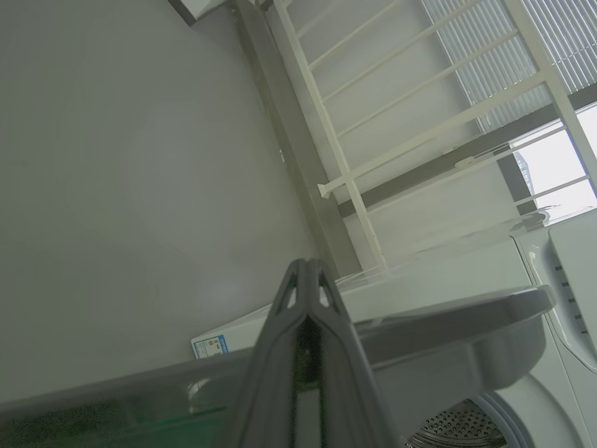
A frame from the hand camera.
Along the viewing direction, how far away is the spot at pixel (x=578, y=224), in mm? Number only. 351
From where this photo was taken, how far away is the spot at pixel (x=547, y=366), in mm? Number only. 377
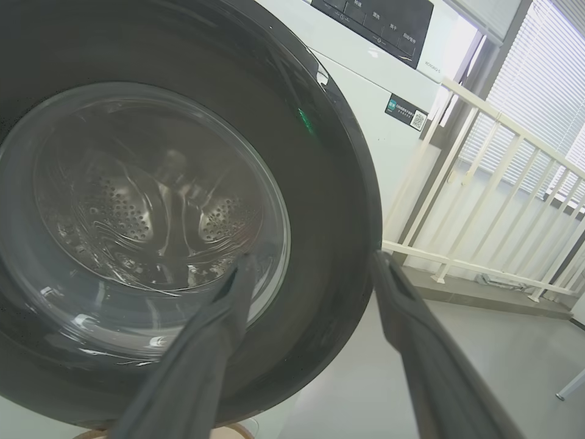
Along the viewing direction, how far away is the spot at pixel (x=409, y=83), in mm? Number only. 368
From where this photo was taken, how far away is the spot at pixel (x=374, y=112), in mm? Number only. 368
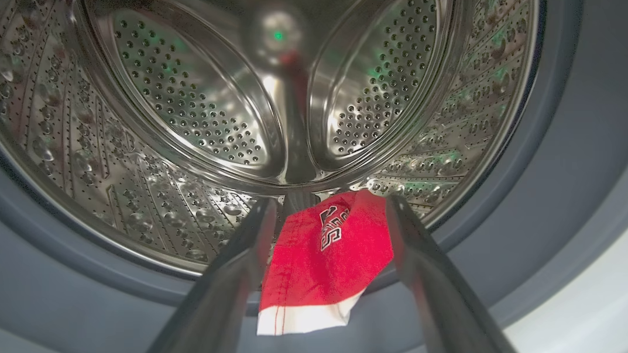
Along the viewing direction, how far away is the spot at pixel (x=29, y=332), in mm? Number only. 137
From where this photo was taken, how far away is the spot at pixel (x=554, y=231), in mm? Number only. 126
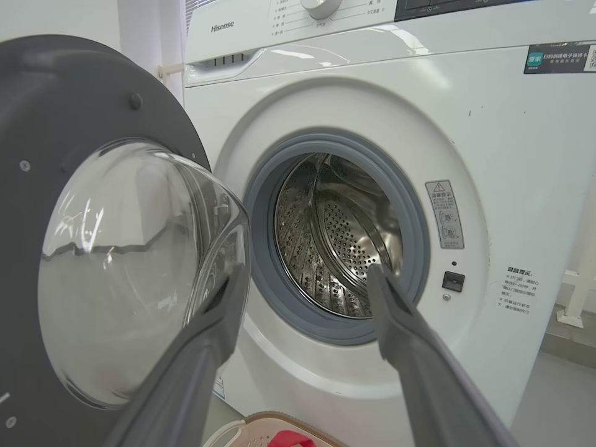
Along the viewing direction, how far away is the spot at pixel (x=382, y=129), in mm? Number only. 368
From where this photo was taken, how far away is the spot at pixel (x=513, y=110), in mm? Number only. 281
